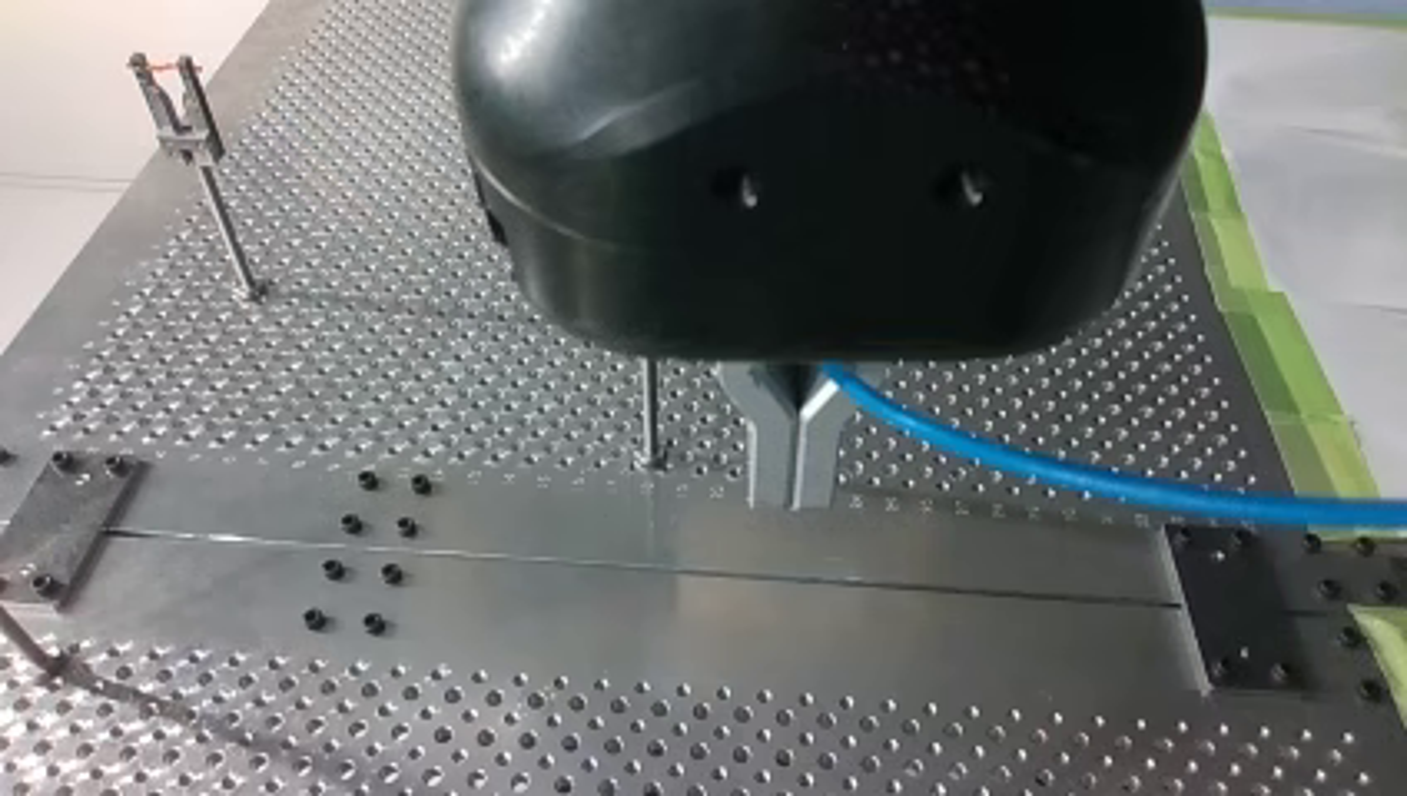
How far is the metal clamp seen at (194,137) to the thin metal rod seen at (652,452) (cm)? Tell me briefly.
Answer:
About 31.9cm, straight-line.
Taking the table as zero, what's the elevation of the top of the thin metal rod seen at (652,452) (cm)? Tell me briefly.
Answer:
Its top is 4.9cm up.
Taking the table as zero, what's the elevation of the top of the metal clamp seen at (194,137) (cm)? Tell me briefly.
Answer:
It reaches 16.1cm.
